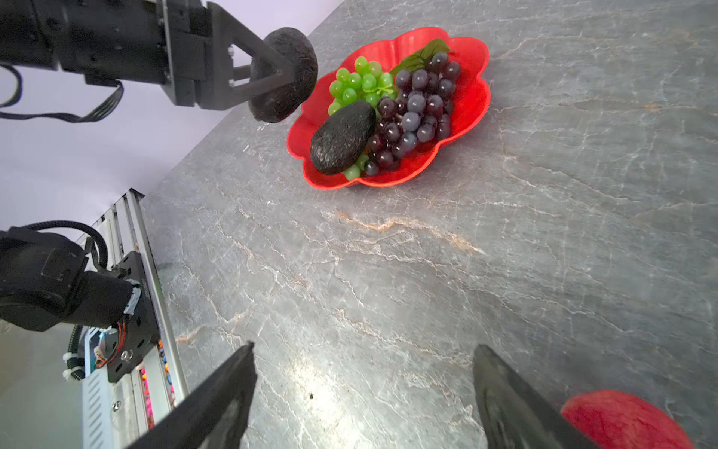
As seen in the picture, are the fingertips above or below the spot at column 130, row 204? below
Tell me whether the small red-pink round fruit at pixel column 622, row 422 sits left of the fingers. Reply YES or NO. NO
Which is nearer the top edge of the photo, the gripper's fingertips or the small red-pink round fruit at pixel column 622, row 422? the gripper's fingertips
